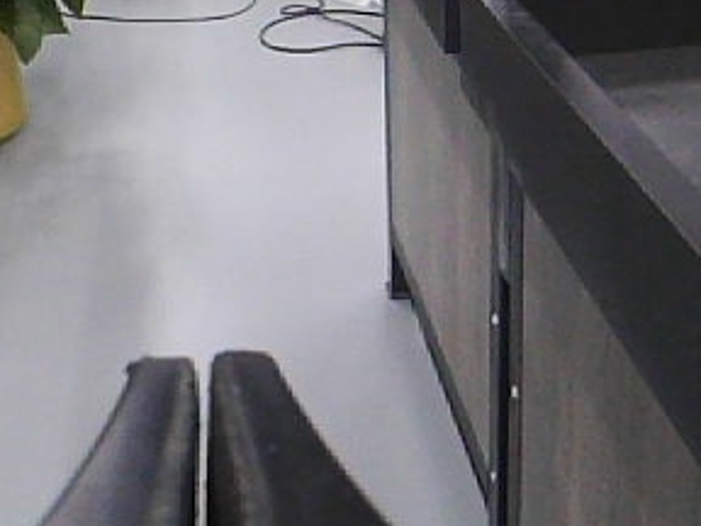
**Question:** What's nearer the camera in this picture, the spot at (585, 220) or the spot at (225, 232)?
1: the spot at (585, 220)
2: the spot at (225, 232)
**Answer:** 1

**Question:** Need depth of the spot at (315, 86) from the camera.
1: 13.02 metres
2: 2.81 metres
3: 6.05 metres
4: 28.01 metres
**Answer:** 2

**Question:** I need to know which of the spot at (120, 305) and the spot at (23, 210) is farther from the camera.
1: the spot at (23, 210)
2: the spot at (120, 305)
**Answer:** 1

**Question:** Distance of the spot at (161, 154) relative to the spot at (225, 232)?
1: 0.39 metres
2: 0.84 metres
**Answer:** 1

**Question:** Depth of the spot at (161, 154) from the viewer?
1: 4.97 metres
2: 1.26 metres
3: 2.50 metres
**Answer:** 3

